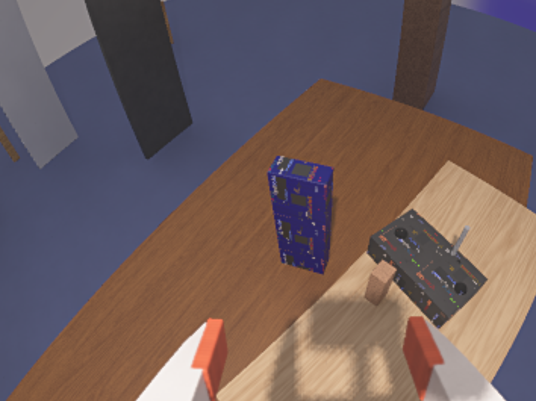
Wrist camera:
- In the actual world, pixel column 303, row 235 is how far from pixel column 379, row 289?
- 5.2 inches
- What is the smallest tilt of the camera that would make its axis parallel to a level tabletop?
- 48°
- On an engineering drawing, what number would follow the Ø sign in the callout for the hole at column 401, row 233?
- 0.9 inches
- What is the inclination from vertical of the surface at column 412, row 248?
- 90°
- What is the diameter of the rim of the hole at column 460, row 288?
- 0.9 inches
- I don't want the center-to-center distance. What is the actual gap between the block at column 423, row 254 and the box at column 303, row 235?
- 2.5 inches
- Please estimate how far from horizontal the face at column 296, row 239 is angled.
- 90°
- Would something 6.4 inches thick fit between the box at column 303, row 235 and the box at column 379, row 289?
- No
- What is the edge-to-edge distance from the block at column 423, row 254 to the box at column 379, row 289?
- 0.9 inches
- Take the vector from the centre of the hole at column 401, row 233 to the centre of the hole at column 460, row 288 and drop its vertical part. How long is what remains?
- 5.1 inches
